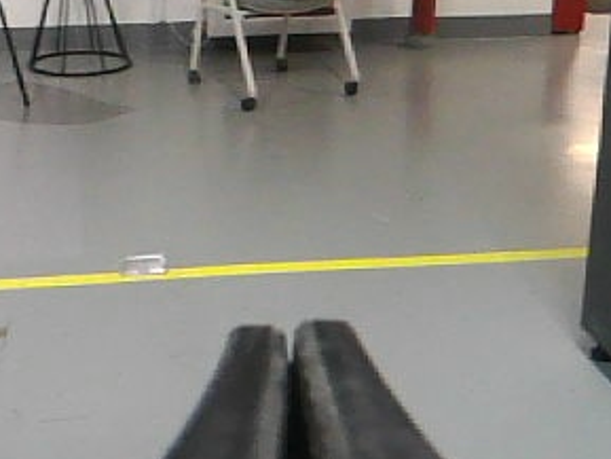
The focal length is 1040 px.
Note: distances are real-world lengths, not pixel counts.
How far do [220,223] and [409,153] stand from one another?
2.819ft

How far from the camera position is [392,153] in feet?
11.072

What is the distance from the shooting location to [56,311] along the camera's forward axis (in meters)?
2.250

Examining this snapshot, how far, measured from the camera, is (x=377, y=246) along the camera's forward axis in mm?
2655

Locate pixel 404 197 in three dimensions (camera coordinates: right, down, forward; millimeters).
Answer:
(278, -91, 2986)

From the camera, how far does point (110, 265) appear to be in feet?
8.136

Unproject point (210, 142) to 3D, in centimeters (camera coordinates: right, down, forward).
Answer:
(-31.6, -28.6, 344.9)

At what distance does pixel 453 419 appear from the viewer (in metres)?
1.916

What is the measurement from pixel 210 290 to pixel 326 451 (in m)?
2.290

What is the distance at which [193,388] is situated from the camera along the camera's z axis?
197.1cm

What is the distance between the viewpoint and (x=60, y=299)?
230.8cm

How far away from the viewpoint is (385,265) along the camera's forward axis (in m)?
2.526

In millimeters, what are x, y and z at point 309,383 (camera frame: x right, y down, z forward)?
(0, 14, 101)

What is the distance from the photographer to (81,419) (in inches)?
73.26
